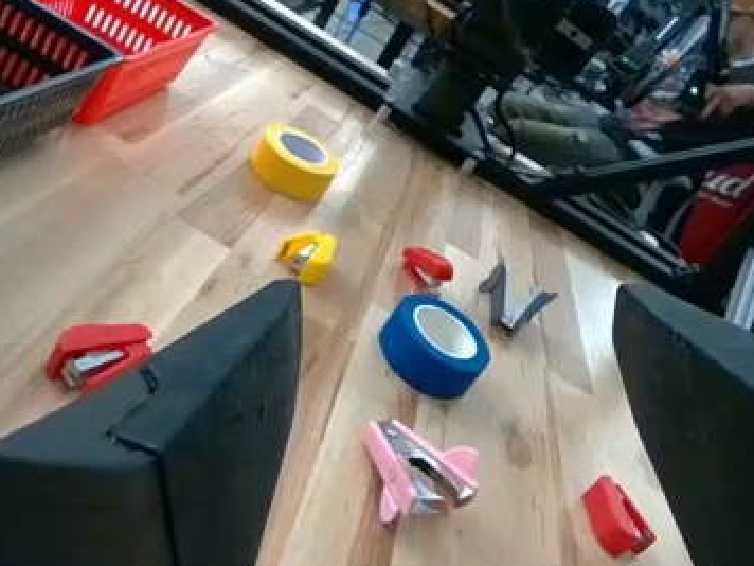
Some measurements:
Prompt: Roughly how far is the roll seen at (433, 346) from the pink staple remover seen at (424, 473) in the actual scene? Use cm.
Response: 8.4 cm

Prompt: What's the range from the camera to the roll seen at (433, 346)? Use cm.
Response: 38.9 cm

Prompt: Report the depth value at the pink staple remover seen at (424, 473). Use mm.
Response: 318 mm

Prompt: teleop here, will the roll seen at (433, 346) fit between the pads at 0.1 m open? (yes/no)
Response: Yes

